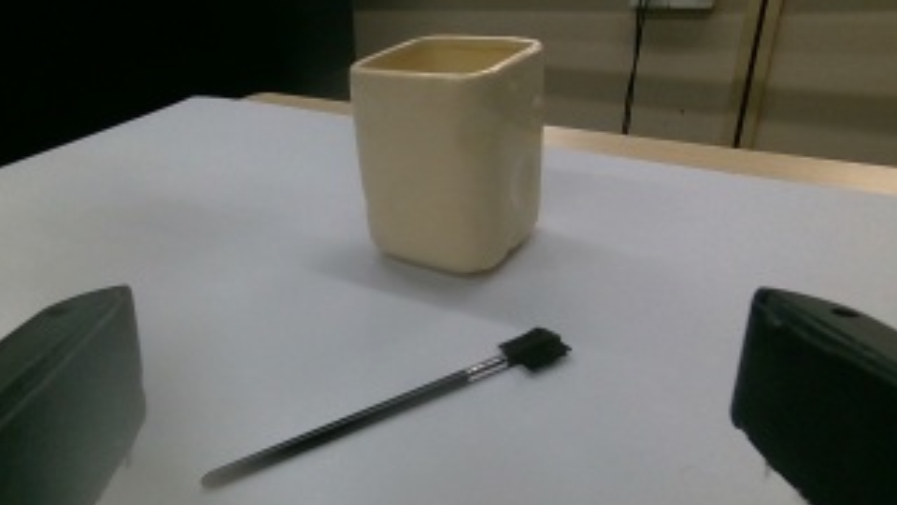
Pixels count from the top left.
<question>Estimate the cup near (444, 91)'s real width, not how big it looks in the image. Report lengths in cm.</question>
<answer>9.5</answer>
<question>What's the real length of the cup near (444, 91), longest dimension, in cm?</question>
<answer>13.6</answer>
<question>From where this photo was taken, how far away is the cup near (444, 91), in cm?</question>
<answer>27.7</answer>
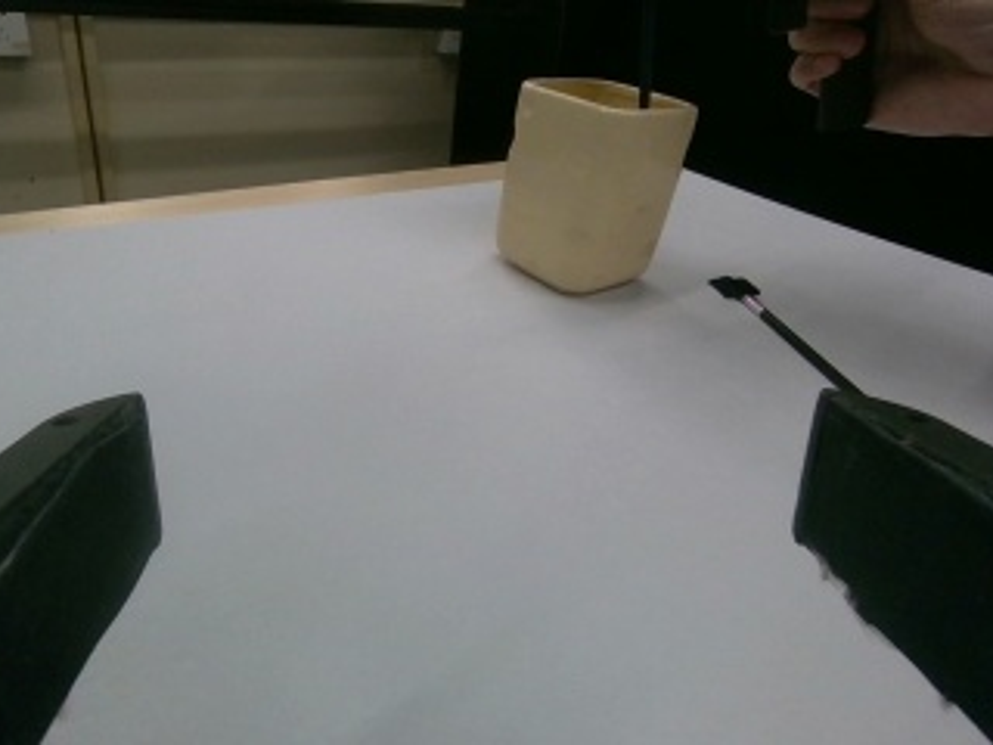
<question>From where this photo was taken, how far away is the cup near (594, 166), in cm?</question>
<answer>36.4</answer>
